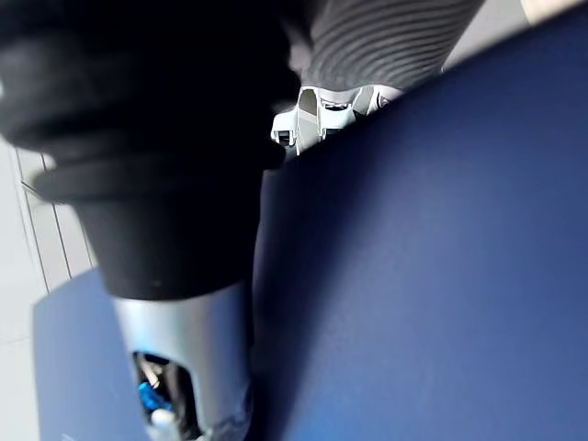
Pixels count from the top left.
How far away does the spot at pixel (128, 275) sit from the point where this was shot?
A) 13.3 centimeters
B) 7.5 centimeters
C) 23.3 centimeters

B

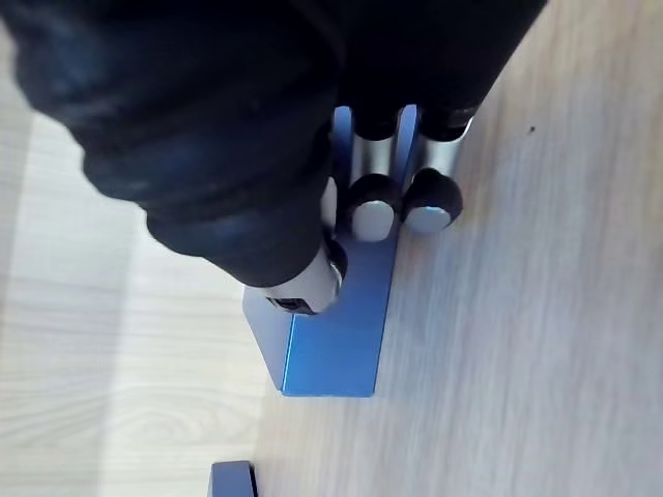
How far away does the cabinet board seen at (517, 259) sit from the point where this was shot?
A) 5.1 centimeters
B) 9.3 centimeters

B

